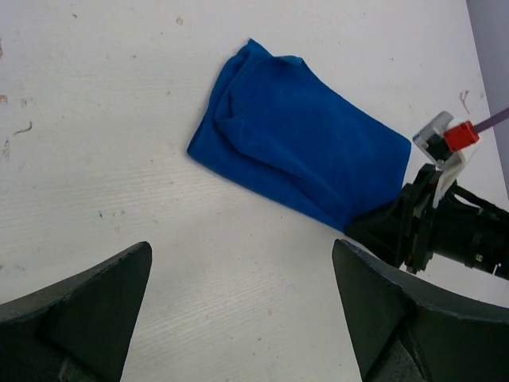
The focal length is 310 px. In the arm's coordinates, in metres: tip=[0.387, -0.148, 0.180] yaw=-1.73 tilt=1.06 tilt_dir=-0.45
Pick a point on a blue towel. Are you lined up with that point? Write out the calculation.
Blue towel: at (306, 135)
Where the gripper would land if lowered straight down: (168, 241)
Offset right in the image: about 0.162 m
Offset up in the image: about 0.128 m
Image right, in the arm's axes = (cos(yaw), sin(yaw)) = (cos(-1.73), sin(-1.73)) = (-0.159, -0.987)
Image up, in the arm's axes = (-sin(yaw), cos(yaw)) = (0.987, -0.159)
Move = offset right * image right + offset up * image up = 0.162 * (-0.159, -0.987) + 0.128 * (0.987, -0.159) = (0.101, -0.180) m
New position = tip + move = (0.387, -0.148) + (0.101, -0.180) = (0.488, -0.328) m
Length of the move = sqrt(0.101^2 + (-0.180)^2) = 0.206 m
Lined up (within 0.02 m)? 0.206 >= 0.02, so no
